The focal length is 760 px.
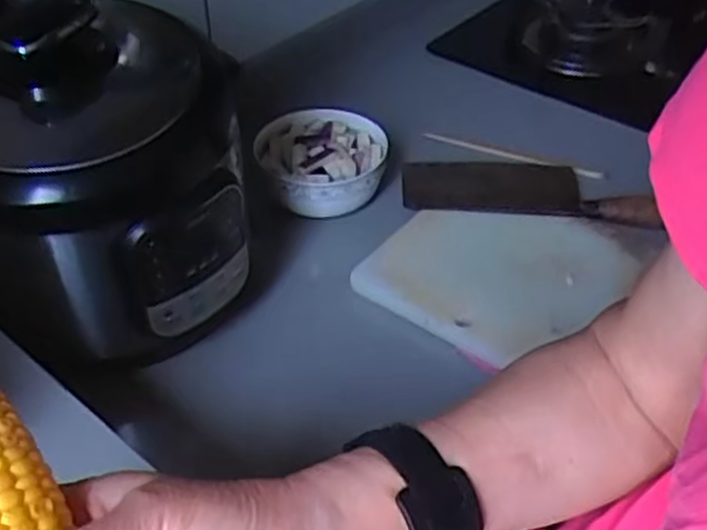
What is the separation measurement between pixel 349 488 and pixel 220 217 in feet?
1.189

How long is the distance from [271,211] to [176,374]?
0.214 meters

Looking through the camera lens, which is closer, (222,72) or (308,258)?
(222,72)

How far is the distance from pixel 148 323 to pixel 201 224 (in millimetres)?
98

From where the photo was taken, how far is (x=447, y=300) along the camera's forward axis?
73.7 centimetres

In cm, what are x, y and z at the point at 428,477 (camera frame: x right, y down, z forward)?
(3.2, 9.1, 32.6)

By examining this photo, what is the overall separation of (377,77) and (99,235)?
2.083 feet

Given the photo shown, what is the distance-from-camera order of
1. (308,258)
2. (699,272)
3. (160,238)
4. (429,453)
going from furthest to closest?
1. (308,258)
2. (160,238)
3. (429,453)
4. (699,272)

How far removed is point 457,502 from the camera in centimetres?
32.3

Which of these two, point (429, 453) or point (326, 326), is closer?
point (429, 453)

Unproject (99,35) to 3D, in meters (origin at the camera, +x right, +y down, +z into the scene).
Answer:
(-0.209, -0.189, 0.628)

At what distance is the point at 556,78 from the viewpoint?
1.076m

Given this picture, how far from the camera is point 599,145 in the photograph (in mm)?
1114

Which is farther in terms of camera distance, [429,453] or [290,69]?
[290,69]

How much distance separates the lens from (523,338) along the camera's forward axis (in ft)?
2.322

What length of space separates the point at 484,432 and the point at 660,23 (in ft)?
3.066

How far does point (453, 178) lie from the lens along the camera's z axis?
2.910ft

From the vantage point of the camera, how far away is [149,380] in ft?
2.316

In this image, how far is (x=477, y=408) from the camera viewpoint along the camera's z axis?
1.162 ft

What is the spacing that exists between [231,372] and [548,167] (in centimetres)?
44.8

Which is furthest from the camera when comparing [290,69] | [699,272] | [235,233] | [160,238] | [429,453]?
[290,69]

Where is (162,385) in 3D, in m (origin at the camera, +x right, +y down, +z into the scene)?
(-0.175, 0.111, 0.702)

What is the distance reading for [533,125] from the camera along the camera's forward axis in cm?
110.2
